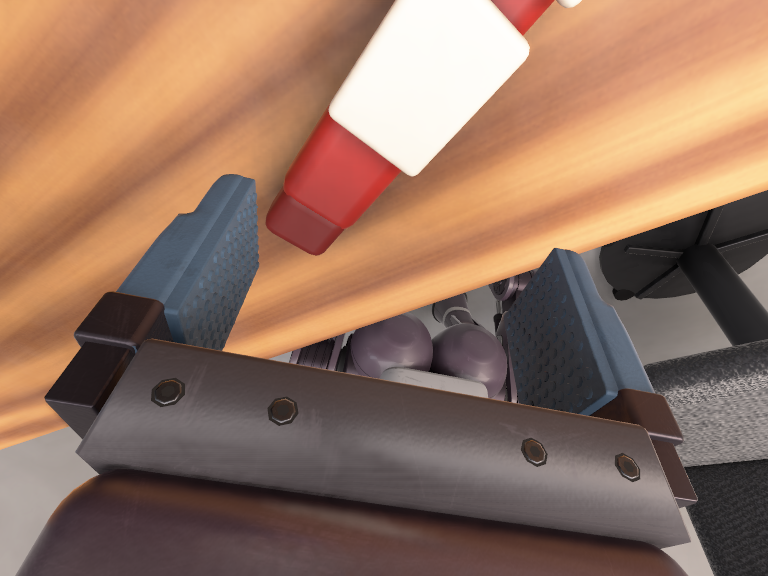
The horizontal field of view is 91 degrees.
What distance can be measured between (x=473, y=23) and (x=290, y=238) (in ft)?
0.337

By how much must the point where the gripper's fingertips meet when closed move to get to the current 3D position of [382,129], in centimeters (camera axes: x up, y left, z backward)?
(3.9, 0.5, 1.3)

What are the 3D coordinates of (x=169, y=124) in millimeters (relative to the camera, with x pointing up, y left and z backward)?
(66, 86, -153)

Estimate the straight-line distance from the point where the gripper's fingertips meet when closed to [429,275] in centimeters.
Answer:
7.6

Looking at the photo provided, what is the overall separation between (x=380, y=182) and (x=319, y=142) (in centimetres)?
2.6

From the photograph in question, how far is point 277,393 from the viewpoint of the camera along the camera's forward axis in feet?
0.205

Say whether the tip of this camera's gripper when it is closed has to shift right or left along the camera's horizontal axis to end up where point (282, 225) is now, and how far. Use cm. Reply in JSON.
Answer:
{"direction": "left", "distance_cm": 4.7}

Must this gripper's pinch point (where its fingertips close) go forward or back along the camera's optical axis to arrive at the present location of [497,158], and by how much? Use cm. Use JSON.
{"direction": "forward", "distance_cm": 2.2}

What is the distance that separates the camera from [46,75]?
142mm

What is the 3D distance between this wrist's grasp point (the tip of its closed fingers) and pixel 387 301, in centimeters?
9.3

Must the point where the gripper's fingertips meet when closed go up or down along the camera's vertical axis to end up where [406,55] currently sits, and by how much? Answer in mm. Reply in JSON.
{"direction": "up", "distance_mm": 52}

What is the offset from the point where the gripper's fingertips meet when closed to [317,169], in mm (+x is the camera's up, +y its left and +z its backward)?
(33, 29, -7)

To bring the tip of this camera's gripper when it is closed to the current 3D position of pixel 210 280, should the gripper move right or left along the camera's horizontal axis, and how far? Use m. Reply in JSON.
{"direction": "left", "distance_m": 0.046}

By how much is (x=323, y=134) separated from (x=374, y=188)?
2.6 centimetres

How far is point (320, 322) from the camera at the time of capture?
0.241 meters

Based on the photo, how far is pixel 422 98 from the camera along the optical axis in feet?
0.361

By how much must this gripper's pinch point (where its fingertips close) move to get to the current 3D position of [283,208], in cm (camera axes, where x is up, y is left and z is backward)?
(2.1, 4.5, -2.2)

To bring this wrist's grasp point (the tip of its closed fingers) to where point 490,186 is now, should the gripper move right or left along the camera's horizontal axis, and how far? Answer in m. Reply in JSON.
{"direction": "right", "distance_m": 0.041}

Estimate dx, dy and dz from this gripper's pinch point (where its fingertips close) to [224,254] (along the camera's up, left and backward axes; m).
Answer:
(-0.002, 0.045, 0.035)

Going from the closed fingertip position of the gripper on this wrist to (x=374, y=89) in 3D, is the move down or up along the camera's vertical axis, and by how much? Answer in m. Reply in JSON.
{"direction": "up", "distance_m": 0.047}
